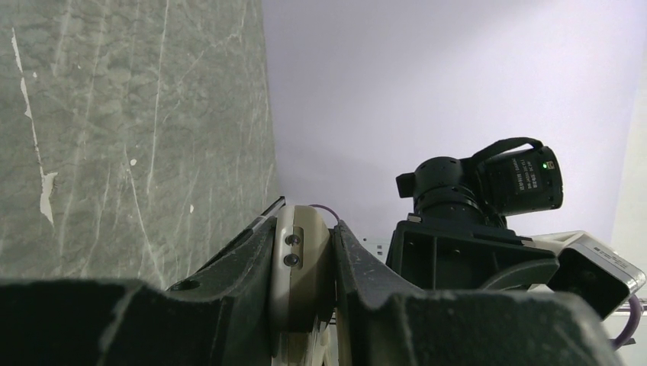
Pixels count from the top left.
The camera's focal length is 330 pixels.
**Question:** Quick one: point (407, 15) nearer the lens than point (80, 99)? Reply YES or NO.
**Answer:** NO

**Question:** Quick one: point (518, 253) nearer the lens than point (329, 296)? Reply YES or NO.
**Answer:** NO

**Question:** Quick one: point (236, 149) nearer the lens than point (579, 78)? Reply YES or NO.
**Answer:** YES

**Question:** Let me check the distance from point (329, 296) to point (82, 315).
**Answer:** roughly 9 centimeters

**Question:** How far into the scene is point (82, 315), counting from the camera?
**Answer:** roughly 3 centimeters

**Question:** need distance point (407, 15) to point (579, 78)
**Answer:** roughly 42 centimeters

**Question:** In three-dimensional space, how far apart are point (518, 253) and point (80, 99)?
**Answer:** roughly 31 centimeters

